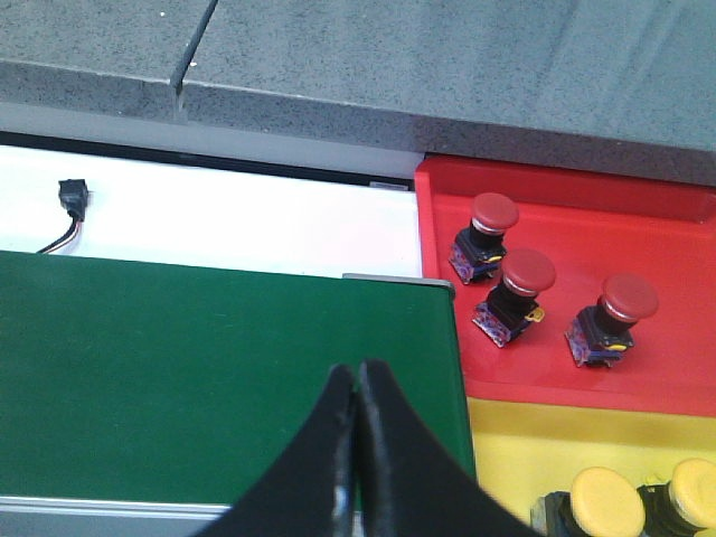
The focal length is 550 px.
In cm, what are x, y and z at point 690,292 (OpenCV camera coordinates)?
(29.9, 3.3, 49.4)

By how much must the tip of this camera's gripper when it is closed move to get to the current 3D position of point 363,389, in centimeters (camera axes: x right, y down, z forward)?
(-0.2, -0.8, -1.8)

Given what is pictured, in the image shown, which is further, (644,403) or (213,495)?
(644,403)

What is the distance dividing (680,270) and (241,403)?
16.62 inches

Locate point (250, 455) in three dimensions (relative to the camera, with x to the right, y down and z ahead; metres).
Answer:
(-0.055, 0.104, 0.289)

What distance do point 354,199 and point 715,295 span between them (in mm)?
336

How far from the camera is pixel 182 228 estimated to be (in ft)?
1.562

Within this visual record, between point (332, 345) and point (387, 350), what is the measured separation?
34 mm

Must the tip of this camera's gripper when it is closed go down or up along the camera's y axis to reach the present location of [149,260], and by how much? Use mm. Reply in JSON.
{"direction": "up", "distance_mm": 28}

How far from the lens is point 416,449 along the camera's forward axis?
0.080 metres

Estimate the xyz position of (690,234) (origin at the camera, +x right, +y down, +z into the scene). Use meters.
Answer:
(0.331, -0.021, 0.547)

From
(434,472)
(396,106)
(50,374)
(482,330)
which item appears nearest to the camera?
(434,472)

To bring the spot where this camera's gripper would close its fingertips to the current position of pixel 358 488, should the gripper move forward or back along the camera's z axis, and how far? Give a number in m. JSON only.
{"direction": "back", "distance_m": 0.019}

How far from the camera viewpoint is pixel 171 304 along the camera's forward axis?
342mm

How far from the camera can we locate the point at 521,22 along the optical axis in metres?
0.607

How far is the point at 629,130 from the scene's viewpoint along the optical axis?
489mm

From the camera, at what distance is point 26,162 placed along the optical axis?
50.4cm

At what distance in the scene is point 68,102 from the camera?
0.471 m

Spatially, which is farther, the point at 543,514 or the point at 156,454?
the point at 543,514

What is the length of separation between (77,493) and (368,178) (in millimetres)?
367

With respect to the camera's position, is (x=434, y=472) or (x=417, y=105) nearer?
(x=434, y=472)

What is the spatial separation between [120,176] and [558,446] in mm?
429

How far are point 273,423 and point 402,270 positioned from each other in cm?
20.9

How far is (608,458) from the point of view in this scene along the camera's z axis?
1.252 ft

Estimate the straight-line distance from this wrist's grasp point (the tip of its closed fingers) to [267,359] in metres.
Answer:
0.219

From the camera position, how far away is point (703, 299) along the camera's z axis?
49.1 cm

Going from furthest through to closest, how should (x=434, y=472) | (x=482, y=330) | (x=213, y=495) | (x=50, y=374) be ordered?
(x=482, y=330)
(x=50, y=374)
(x=213, y=495)
(x=434, y=472)
